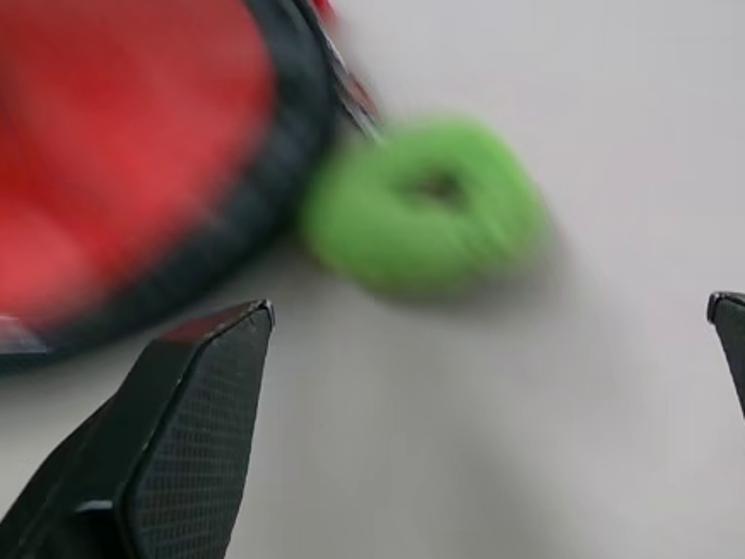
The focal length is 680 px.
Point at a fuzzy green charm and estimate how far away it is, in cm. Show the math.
Pixel: (422, 211)
Opposite edges: (311, 249), (524, 171)
Size in pixels = √((524 - 311)² + (249 - 171)²) = 227 px
Actual size ≈ 6.1 cm
Depth = focal length × actual size / size in pixels = 680 × 6.1 / 227 = 18.3 cm
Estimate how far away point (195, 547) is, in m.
0.07
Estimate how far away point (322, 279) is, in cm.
18.2
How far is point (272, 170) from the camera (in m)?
0.19
